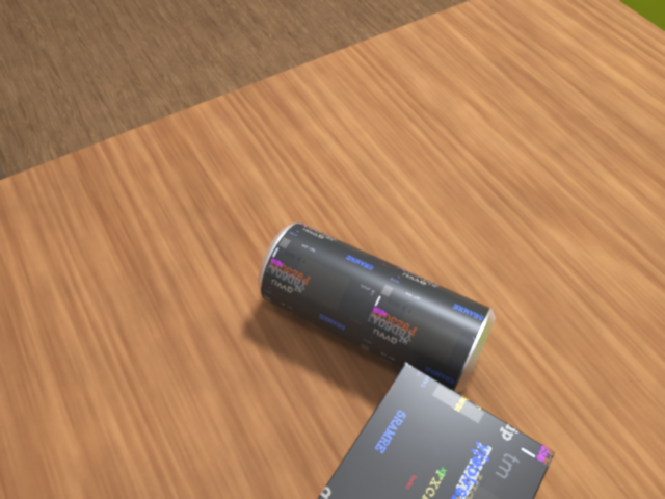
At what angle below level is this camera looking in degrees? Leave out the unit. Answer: 56
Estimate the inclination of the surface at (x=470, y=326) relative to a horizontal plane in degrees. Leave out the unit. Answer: 2
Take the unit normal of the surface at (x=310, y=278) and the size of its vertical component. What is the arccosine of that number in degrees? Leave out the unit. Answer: 32
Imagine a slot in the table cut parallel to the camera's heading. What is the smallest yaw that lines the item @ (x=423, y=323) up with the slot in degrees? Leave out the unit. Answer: 61
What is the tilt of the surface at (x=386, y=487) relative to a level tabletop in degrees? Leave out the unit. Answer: 0
